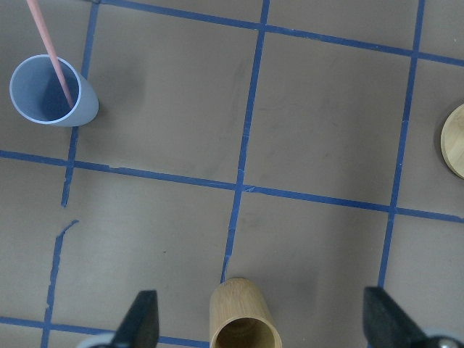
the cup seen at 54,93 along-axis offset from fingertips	30.9cm
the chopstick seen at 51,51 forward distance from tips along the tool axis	21.7cm
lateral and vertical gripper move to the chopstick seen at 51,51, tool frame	left 20.9cm, up 17.2cm
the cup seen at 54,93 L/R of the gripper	left
